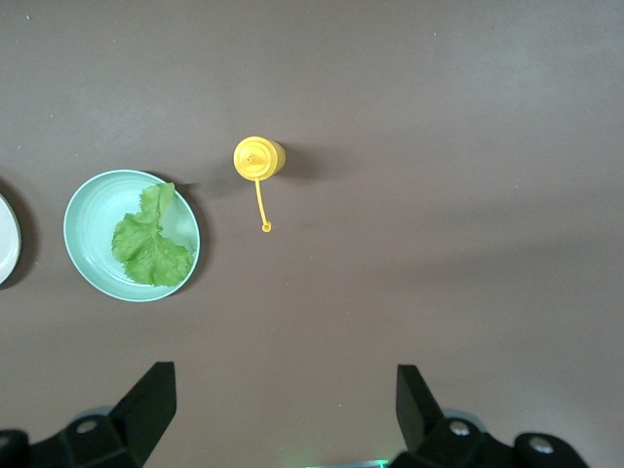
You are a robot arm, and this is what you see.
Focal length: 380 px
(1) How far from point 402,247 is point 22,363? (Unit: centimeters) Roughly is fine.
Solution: Taking depth into account, point 22,363 and point 402,247 are 65 centimeters apart.
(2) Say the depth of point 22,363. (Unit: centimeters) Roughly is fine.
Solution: From where the picture was taken, point 22,363 is about 62 centimeters away.
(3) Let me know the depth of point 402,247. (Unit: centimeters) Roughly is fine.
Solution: Point 402,247 has a depth from the camera of 57 centimeters.
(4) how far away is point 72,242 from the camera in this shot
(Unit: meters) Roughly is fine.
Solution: From where the picture was taken, point 72,242 is about 0.55 meters away.
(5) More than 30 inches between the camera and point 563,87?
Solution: No.
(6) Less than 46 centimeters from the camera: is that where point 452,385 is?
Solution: No.
